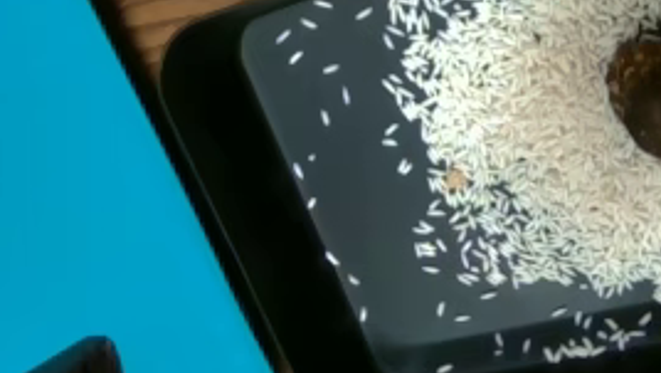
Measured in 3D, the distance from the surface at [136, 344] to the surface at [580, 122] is 23 centimetres.
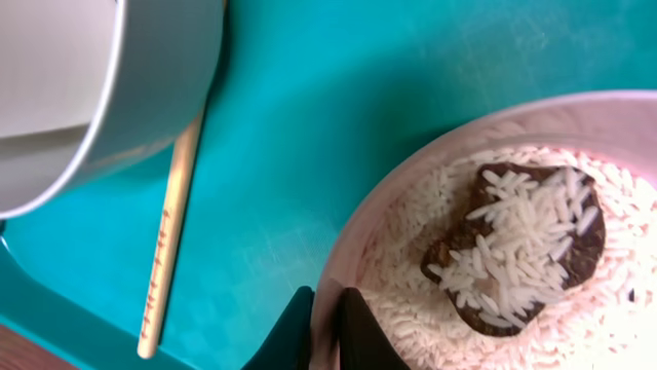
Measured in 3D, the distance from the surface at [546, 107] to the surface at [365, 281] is 7 centimetres.
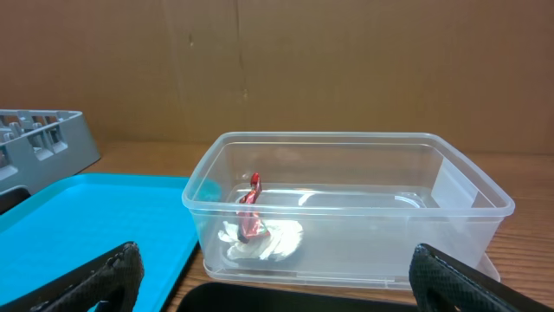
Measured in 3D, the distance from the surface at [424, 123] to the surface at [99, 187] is 64 centimetres.
